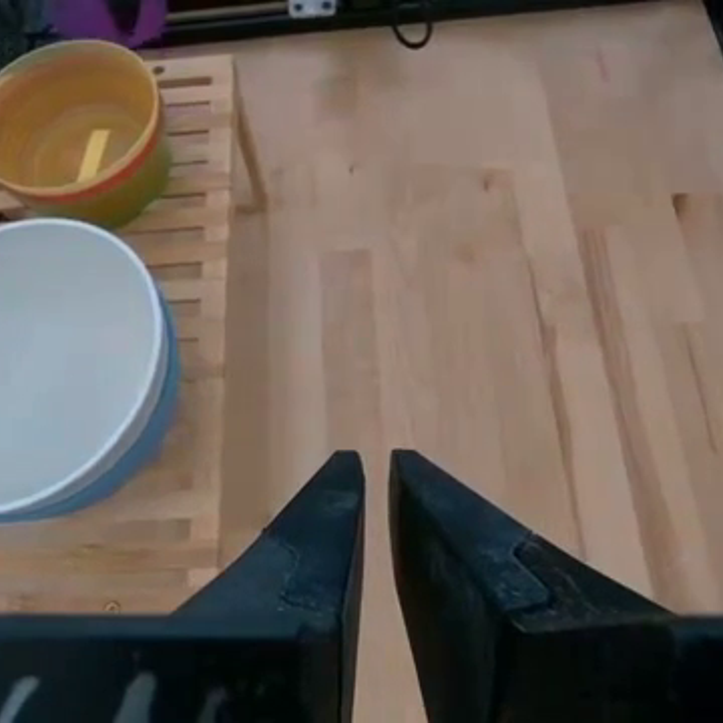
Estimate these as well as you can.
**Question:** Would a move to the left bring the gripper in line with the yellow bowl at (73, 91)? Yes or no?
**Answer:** Yes.

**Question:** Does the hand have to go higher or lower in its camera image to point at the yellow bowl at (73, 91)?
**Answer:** up

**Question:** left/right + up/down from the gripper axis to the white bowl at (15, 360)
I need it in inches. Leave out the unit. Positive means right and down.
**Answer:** (-7.1, 2.4)

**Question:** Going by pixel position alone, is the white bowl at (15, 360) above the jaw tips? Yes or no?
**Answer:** Yes.

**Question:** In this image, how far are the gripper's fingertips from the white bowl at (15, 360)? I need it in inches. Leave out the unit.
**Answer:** 11.8

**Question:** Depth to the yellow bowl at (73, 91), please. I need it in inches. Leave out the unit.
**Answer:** 17.2

